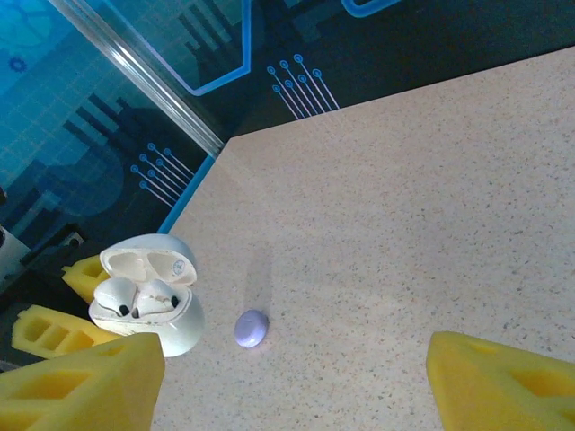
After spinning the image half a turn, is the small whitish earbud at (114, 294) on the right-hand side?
yes
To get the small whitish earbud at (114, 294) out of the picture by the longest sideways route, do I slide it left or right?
right
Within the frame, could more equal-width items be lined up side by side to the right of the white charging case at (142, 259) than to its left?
yes
